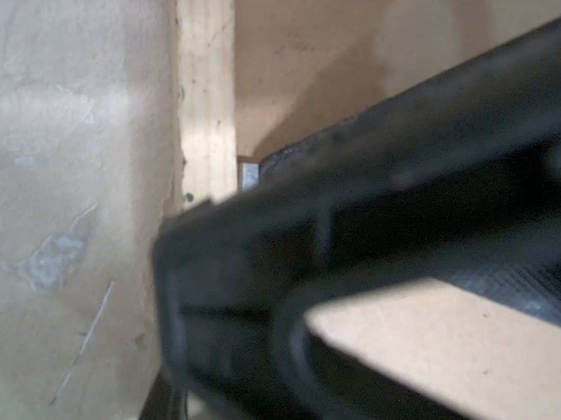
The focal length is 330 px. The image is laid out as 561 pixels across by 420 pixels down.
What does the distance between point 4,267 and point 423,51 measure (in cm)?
14.6

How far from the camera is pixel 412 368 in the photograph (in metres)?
0.140

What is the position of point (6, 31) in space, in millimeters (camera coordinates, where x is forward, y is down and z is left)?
(73, -46, 74)

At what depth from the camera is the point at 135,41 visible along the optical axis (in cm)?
8.7

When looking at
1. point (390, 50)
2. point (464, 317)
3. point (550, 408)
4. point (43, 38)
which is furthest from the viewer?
point (550, 408)

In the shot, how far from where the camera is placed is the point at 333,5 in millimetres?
106

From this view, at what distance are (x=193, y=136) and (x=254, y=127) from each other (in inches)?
1.09

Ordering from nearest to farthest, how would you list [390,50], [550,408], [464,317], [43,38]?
[43,38], [390,50], [464,317], [550,408]

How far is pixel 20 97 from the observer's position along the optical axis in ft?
0.253

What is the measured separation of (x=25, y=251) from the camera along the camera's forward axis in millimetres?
83

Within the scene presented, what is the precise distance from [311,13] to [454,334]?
122 mm

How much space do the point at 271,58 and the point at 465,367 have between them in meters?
0.133

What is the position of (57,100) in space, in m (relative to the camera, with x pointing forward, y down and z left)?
(0.081, -0.029, 0.063)

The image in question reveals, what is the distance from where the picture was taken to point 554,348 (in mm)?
165

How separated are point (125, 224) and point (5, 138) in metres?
0.040

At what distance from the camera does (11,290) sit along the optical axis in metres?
0.083

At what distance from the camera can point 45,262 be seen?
0.086m

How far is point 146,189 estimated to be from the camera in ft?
0.309

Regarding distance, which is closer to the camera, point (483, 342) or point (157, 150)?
point (157, 150)

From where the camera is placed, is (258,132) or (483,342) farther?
(483,342)

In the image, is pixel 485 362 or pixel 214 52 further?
pixel 485 362

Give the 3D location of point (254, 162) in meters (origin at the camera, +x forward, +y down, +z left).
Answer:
(0.104, -0.014, 0.009)
